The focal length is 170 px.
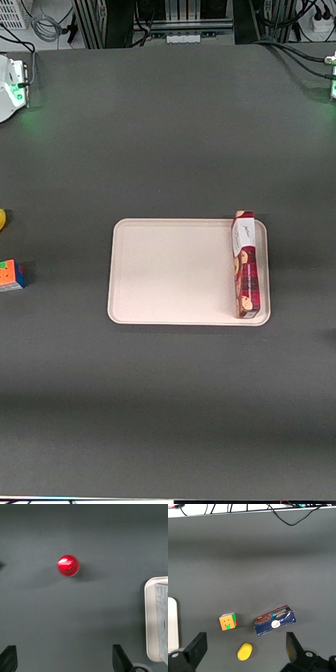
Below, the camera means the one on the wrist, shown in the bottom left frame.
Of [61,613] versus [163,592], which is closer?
[163,592]

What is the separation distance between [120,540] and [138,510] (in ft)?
0.332

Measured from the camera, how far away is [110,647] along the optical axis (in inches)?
20.17

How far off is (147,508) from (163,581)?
8.65 inches

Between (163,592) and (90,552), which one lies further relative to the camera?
(90,552)

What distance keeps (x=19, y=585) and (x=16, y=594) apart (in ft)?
0.090

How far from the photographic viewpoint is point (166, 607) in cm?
44.3

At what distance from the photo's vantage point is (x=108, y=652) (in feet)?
1.682

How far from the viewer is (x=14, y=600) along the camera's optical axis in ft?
1.590

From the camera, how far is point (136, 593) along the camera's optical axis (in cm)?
50.7

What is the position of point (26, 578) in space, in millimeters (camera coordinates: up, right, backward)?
(28, -173, -483)

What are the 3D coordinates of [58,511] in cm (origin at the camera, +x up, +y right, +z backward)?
(22.3, -7.4, -47.8)

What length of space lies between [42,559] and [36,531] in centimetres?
8.4

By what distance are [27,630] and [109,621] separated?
253mm

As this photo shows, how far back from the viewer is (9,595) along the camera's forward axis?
1.582ft

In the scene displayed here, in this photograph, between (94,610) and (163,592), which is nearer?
(163,592)

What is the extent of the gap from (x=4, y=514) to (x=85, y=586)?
1.029 ft

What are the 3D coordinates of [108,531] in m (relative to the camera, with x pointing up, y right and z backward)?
(0.167, 0.071, -0.491)

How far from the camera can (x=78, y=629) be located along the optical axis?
503 mm

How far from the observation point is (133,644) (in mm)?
516

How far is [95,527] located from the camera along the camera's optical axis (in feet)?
1.601
